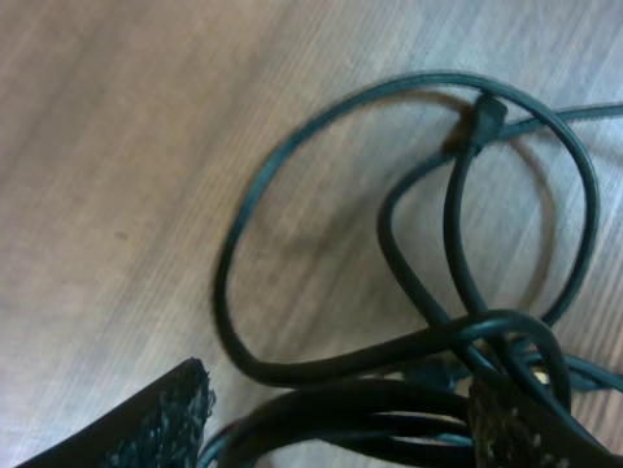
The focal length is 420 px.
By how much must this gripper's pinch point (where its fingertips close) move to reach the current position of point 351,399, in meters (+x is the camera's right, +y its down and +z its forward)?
(0.004, 0.009, 0.013)

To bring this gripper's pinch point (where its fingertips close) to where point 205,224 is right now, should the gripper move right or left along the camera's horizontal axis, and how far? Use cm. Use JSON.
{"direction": "left", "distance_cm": 4.8}

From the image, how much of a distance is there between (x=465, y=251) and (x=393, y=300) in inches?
1.51

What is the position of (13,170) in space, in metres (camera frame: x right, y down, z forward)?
(-0.113, -0.024, 0.167)

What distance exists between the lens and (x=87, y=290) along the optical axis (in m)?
0.165

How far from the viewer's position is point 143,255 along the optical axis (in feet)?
0.551

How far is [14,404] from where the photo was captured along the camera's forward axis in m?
0.160

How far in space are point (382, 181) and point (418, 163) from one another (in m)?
0.018

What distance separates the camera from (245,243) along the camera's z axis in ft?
0.562

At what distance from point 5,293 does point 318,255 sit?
0.384 feet

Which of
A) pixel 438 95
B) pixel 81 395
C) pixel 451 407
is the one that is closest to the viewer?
pixel 451 407

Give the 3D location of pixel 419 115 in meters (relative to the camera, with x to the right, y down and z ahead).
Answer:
(0.048, -0.052, 0.182)

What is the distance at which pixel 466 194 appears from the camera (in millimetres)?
180

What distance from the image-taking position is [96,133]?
171 millimetres

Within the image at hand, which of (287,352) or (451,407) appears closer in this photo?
(451,407)

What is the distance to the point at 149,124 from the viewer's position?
173 millimetres

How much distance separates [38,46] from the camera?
0.567ft

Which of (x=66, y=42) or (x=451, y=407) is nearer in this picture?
(x=451, y=407)

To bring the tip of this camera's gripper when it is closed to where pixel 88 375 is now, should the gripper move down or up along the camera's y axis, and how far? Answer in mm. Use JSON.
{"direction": "down", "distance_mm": 19}

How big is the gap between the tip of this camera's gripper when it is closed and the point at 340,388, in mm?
17

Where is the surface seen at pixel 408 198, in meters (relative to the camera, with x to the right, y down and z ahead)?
(0.042, -0.015, 0.178)

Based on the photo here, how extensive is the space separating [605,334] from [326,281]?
0.424 ft

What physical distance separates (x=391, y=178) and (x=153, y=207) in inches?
3.82

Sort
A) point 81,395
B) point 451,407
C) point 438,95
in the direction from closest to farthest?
point 451,407, point 81,395, point 438,95

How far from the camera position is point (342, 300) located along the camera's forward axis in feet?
0.563

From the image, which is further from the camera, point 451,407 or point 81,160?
point 81,160

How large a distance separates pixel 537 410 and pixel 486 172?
13.3 centimetres
